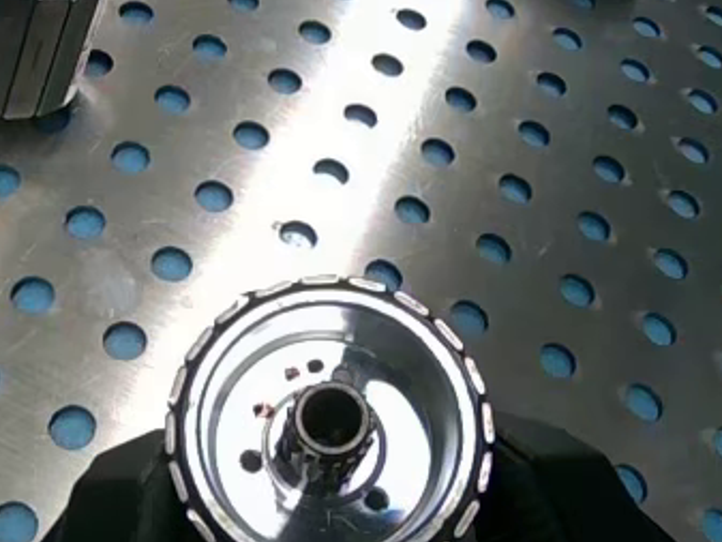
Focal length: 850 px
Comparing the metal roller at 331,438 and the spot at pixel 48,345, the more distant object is the spot at pixel 48,345.
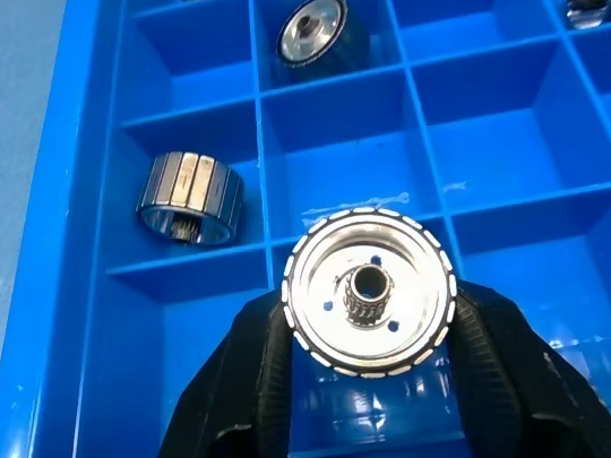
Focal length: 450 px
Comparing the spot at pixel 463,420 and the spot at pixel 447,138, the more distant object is the spot at pixel 447,138.
